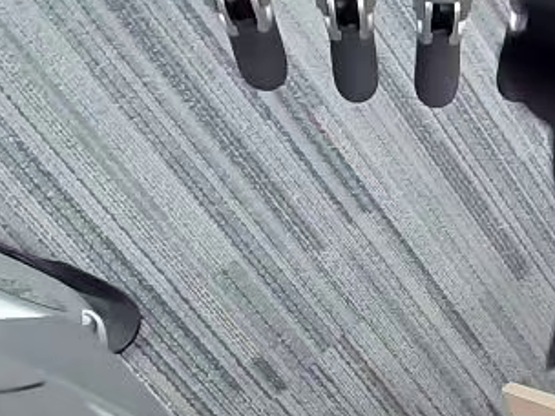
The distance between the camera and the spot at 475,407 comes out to 68 cm.
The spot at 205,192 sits 62 cm from the camera.
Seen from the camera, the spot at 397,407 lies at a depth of 65 cm.
